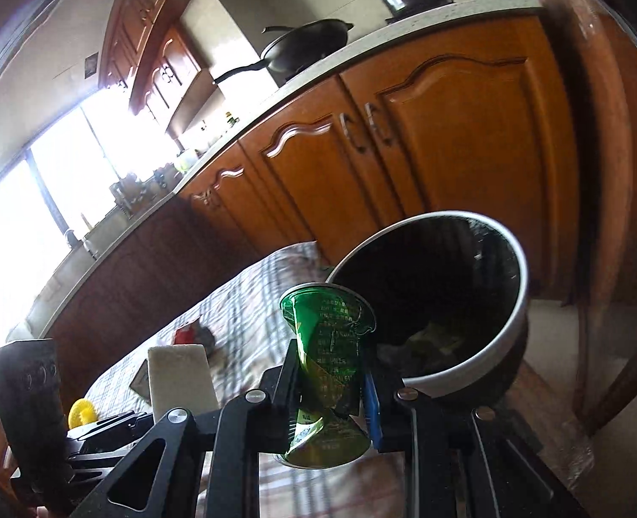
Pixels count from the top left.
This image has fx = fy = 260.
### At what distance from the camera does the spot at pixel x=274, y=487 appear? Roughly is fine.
Roughly 14 centimeters from the viewpoint.

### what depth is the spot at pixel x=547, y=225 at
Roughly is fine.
Approximately 41 centimeters.

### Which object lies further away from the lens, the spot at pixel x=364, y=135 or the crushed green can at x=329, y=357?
That's the spot at pixel x=364, y=135.

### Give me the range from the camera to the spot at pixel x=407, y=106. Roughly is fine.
Looks like 45 centimeters.

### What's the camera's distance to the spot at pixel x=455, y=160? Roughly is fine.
Around 47 centimeters.

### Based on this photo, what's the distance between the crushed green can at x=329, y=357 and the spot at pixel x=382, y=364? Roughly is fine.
They're about 2 centimeters apart.

